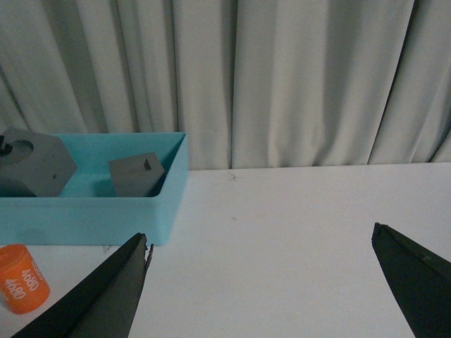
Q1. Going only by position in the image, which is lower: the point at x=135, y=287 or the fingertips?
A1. The point at x=135, y=287.

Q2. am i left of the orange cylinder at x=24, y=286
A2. No.

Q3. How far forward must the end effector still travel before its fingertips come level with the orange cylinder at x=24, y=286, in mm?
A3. 147 mm forward.

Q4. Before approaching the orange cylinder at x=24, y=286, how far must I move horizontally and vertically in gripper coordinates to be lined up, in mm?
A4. 255 mm left, 222 mm down.

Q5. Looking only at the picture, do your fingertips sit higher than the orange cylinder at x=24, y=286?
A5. Yes.

